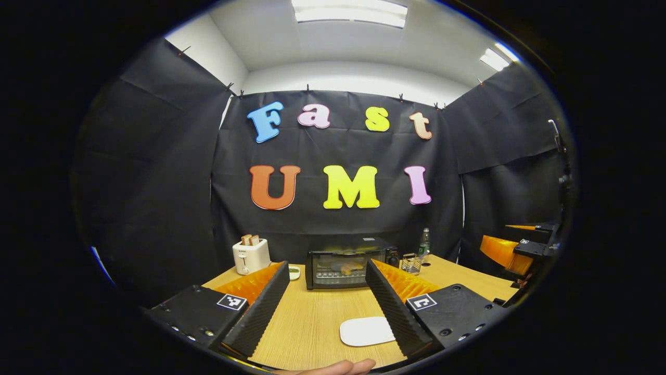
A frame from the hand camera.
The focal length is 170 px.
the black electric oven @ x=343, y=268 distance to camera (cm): 51
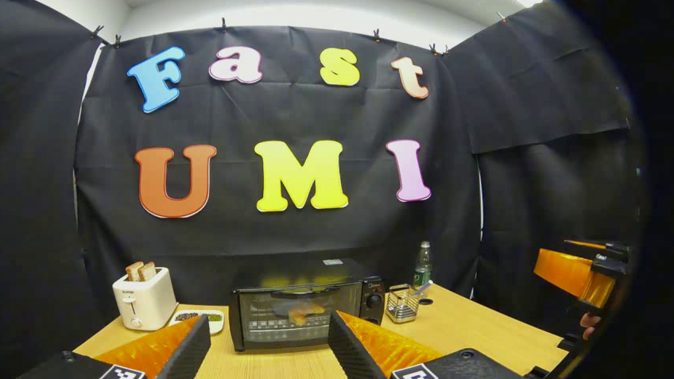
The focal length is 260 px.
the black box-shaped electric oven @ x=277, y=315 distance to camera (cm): 44
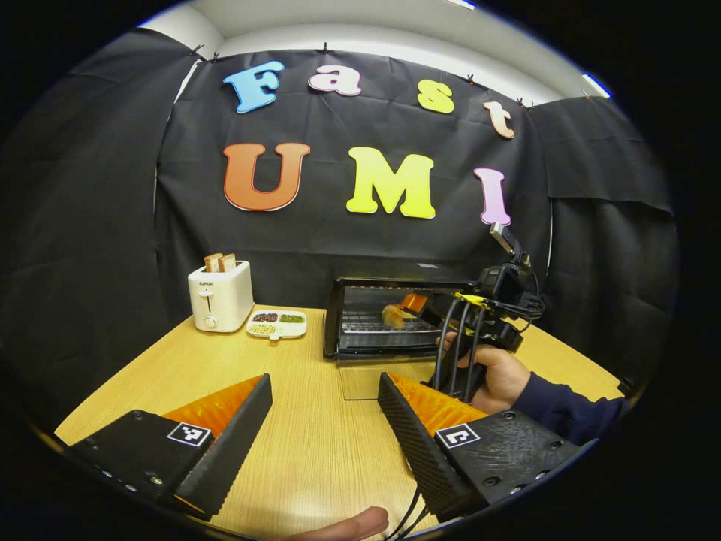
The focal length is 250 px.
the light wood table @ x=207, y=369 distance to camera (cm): 33
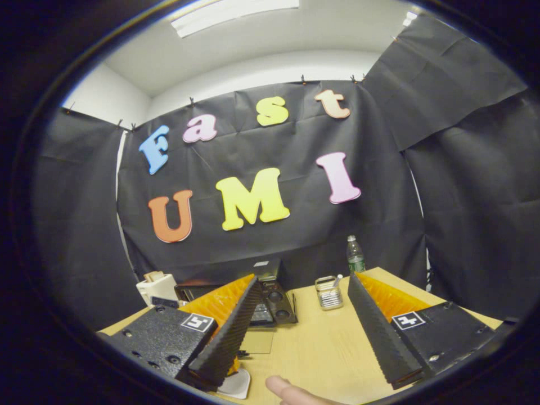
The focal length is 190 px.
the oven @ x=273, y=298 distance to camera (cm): 42
